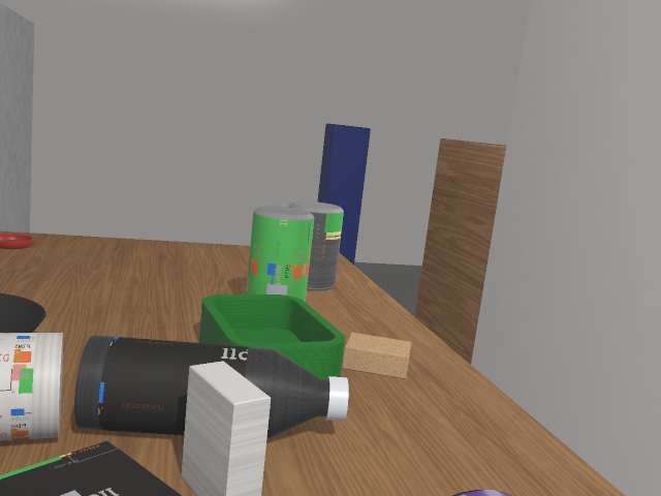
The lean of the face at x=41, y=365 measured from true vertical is 44°.
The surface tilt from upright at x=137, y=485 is 90°.
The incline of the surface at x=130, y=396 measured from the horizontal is 79°.
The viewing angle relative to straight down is 79°.
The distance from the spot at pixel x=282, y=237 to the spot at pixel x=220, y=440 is 34.0 centimetres.
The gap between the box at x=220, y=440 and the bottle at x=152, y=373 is 1.7 centimetres.
